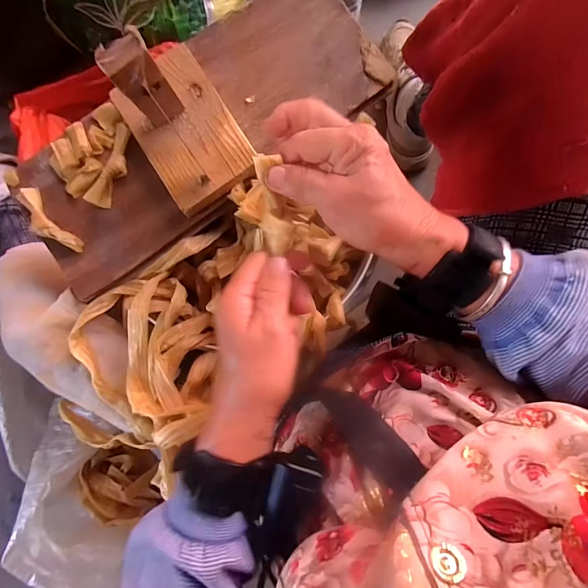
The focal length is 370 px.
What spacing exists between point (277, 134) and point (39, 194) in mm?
279

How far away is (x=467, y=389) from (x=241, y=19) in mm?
408

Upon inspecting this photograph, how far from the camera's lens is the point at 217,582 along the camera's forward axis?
233mm

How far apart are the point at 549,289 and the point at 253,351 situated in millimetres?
192

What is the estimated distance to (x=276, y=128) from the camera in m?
0.268

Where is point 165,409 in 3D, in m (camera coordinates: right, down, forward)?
(-0.122, 0.109, 0.353)

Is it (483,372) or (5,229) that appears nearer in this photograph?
(483,372)

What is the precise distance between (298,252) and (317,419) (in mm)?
175

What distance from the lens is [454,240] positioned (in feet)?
0.783

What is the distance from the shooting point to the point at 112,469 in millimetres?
622

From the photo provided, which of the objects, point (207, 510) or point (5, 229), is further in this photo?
point (5, 229)

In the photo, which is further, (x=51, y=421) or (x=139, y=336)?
(x=51, y=421)

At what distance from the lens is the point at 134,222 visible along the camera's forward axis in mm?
382

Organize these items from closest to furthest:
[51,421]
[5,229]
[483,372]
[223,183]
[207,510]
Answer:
1. [207,510]
2. [483,372]
3. [223,183]
4. [5,229]
5. [51,421]

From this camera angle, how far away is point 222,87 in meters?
0.378

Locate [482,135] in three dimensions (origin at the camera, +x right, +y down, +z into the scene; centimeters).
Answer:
(15.3, -12.8, 30.1)

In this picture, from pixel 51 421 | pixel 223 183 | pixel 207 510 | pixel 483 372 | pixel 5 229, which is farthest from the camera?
pixel 51 421

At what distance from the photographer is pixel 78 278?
38.2 cm

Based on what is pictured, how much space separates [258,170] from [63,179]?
0.820 ft

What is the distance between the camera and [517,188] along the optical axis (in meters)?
0.295

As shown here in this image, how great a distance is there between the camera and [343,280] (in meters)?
0.438

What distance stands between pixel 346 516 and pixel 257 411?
0.088 metres

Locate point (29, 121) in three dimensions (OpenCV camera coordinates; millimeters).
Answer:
(-447, -292, 626)
